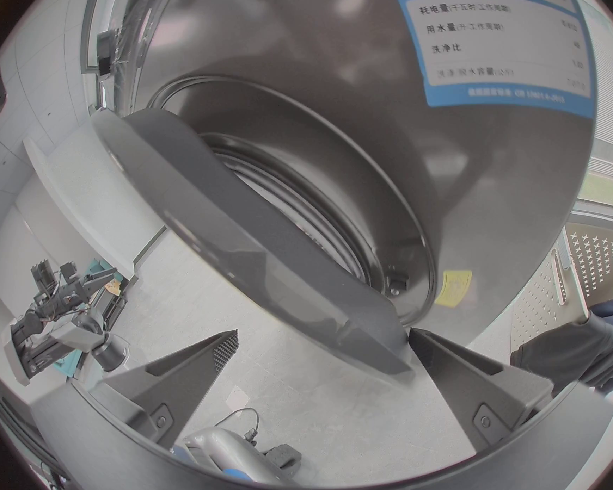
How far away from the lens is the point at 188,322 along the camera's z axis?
98.3 cm

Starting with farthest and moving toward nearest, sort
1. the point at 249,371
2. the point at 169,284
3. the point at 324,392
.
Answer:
1. the point at 169,284
2. the point at 249,371
3. the point at 324,392

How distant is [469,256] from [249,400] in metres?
0.788

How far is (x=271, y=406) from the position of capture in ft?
1.637

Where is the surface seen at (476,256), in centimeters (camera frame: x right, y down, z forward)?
(8.8, 0.7, 7.3)

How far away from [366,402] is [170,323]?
1.287 metres

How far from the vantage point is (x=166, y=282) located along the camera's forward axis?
4.947 feet

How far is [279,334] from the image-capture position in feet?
2.276

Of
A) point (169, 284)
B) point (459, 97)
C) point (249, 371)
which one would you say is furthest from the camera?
point (169, 284)

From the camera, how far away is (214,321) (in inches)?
35.65

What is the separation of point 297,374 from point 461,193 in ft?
2.245

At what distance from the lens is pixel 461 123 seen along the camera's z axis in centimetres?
4.3

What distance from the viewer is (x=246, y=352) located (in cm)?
69.4

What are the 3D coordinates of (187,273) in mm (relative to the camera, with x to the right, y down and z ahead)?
(-1019, 246, 1416)

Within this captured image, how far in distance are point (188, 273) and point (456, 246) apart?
173.6 cm

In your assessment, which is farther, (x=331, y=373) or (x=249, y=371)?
(x=249, y=371)

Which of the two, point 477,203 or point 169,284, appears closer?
point 477,203

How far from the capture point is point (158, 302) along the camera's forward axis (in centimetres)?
133.9

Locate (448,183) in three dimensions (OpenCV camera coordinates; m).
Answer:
(0.056, -0.024, 0.058)

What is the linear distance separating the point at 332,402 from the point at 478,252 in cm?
60.0

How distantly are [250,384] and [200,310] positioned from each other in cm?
62.7

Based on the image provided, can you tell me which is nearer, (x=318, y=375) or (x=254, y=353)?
(x=318, y=375)

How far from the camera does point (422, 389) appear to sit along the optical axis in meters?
0.363
